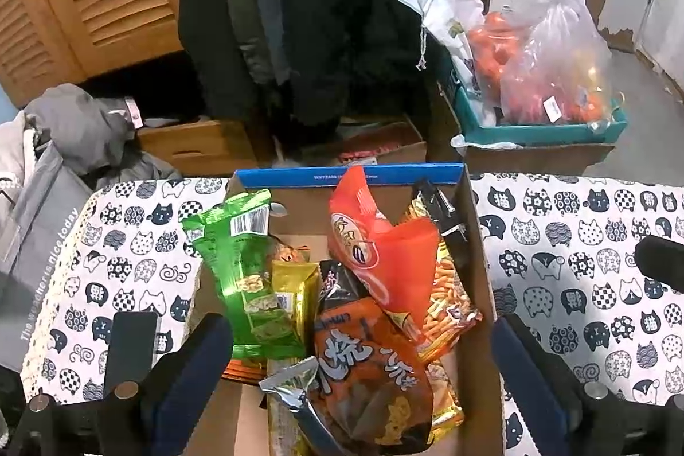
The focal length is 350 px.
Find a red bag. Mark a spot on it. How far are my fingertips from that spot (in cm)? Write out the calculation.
Where the fingertips would meet: pixel (359, 310), depth ~ 13.1 cm
Red bag: pixel (391, 257), depth ~ 24.0 cm
Ahead = object depth - fingertip depth = 24.0 - 13.1 = 10.9 cm
Right of the fingertips ~ 2.2 cm
Down from the fingertips ~ -0.8 cm
Distance = sqrt(ahead**2 + right**2 + down**2) = sqrt(10.9**2 + 2.2**2 + (-0.8)**2) = 11.1 cm
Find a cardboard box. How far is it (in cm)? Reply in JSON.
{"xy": [483, 291], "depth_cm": 25.3}
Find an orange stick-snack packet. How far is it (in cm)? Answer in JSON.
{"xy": [443, 291], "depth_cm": 27.2}
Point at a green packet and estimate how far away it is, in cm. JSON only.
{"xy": [248, 280], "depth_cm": 24.1}
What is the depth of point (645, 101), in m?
1.127
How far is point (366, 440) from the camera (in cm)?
21.5
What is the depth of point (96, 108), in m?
0.600
